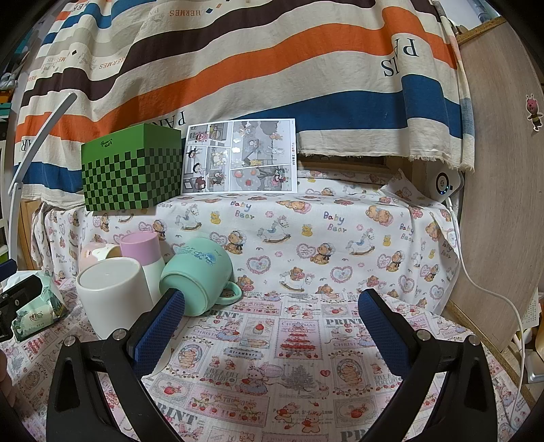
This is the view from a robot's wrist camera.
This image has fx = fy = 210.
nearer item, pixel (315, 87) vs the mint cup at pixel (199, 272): the mint cup at pixel (199, 272)
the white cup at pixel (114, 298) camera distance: 5 inches
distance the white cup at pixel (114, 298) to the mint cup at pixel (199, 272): 5 inches
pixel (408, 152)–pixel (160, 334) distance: 13 inches
